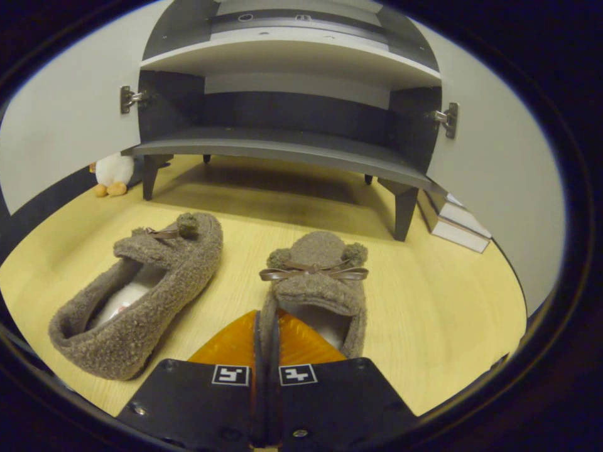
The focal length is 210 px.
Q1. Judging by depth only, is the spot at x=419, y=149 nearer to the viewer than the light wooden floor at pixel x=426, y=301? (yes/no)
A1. No

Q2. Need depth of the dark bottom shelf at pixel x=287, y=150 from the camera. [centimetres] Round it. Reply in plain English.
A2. The dark bottom shelf at pixel x=287, y=150 sits 22 cm from the camera.

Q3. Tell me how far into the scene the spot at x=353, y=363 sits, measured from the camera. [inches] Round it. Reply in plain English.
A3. The spot at x=353, y=363 has a depth from the camera of 3 in.

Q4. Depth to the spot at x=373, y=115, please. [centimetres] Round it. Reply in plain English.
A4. The range from the camera to the spot at x=373, y=115 is 41 cm.

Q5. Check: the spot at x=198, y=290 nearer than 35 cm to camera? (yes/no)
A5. Yes

